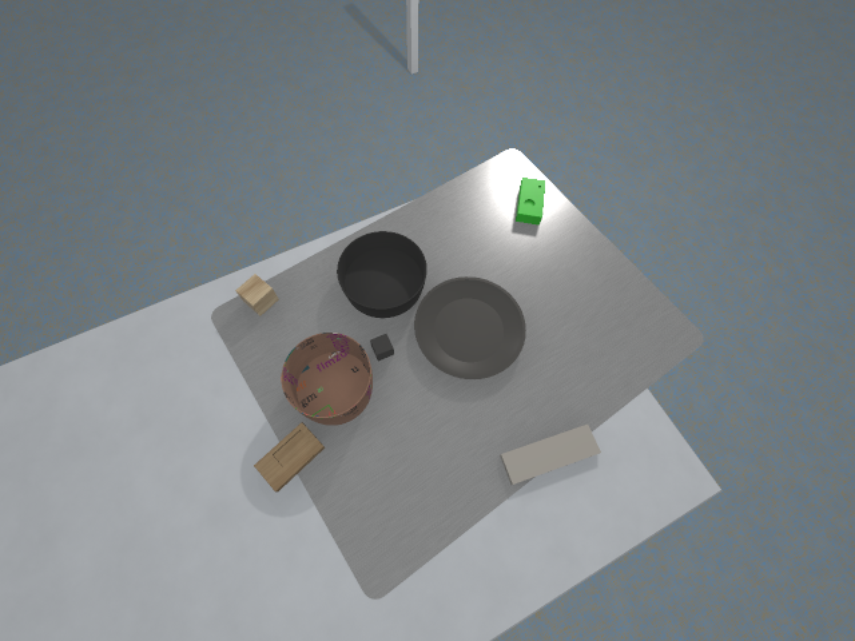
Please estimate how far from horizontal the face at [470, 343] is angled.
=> around 0°
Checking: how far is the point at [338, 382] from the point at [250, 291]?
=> around 6.3 inches
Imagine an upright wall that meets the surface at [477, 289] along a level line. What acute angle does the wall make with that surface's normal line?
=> around 29°
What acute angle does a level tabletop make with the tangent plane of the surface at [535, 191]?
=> around 0°
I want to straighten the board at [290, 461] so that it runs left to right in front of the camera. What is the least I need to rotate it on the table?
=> around 45°
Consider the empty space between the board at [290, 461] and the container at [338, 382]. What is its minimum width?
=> around 0.3 inches
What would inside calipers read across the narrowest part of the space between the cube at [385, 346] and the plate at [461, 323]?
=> around 1.2 inches
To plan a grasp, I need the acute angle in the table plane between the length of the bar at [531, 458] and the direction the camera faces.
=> around 68°
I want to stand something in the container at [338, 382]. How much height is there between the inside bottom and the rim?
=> around 2.1 inches
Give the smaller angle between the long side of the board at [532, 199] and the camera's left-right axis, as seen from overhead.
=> around 80°
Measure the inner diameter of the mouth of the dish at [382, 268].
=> around 4.4 inches
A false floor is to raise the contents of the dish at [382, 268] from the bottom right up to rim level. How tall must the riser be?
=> around 1.3 inches
